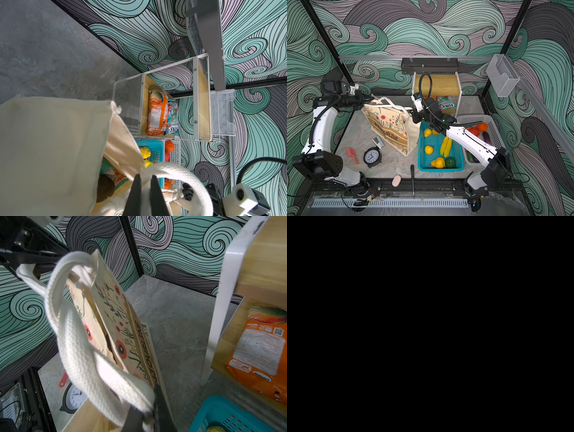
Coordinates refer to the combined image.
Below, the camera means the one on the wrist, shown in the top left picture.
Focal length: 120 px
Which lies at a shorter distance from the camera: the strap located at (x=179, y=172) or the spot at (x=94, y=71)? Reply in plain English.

The nearer to the camera, of the strap located at (x=179, y=172) and the spot at (x=94, y=71), is the strap located at (x=179, y=172).

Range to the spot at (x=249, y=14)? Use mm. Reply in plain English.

The camera sees the spot at (x=249, y=14) at a depth of 378 millimetres.

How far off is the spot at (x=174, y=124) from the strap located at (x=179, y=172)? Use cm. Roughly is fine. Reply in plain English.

The estimated distance from the spot at (x=174, y=124) to the strap located at (x=179, y=172) is 47 centimetres.

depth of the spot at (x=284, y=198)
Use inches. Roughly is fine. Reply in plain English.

Seen from the camera, the spot at (x=284, y=198) lies at a depth of 23 inches.

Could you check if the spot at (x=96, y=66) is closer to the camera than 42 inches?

Yep

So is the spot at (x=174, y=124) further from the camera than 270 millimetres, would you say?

Yep

